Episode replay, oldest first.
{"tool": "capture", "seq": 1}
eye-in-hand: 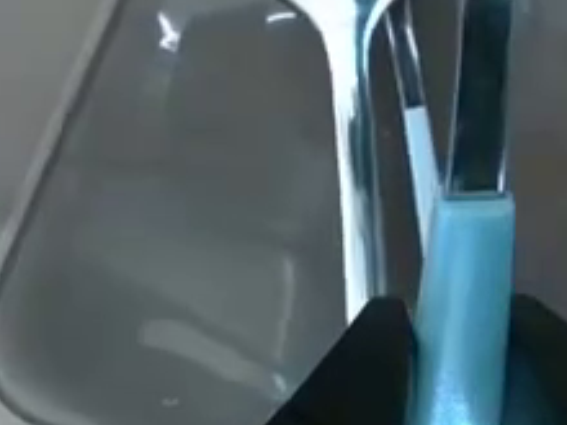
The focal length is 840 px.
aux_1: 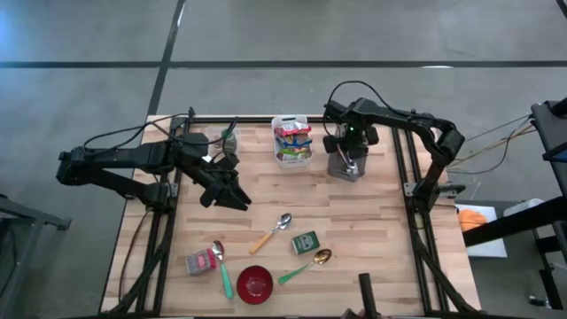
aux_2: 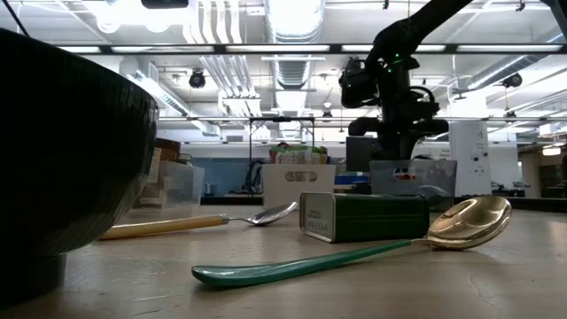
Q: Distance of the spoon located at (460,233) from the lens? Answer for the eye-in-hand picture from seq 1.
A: 9.2 centimetres
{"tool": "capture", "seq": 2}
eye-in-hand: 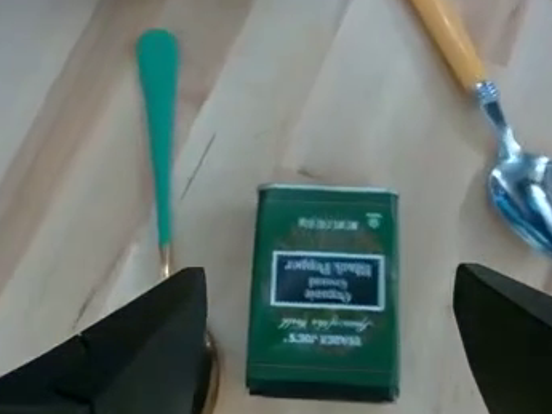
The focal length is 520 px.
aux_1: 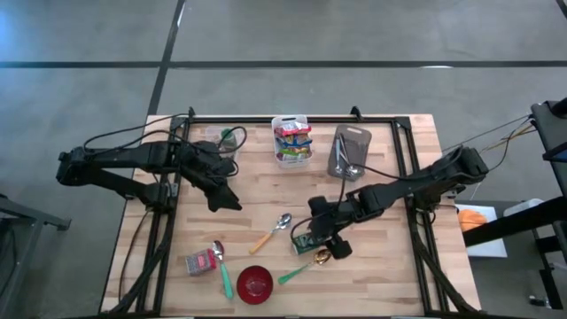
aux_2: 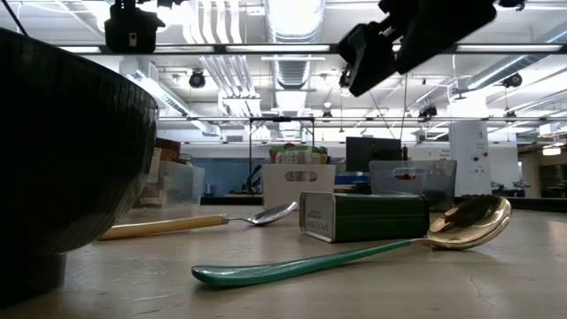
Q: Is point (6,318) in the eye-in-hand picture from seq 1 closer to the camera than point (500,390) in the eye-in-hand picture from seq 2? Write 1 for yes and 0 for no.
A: 0
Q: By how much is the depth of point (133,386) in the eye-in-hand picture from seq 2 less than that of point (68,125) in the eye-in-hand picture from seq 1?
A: 11.1 centimetres
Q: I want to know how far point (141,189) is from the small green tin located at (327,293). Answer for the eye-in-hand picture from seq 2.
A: 10.3 centimetres
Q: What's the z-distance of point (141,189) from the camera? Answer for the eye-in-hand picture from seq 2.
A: 24.5 centimetres
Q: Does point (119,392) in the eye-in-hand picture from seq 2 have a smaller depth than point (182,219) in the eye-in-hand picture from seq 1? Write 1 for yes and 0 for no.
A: 1
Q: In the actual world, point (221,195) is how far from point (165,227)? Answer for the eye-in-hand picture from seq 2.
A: 2.9 centimetres
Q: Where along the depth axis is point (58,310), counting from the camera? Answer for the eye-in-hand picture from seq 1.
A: 19.6 centimetres
